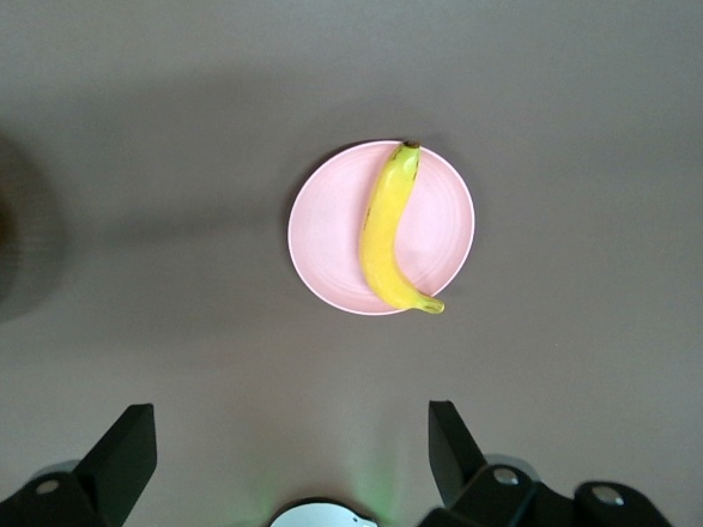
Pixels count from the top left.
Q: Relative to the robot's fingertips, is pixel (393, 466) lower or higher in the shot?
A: lower
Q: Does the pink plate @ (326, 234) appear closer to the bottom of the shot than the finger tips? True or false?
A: false
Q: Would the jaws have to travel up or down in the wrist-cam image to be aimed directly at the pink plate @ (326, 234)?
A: up
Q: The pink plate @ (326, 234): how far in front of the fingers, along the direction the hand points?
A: 13.5 inches
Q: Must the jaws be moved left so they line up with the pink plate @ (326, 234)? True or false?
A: false
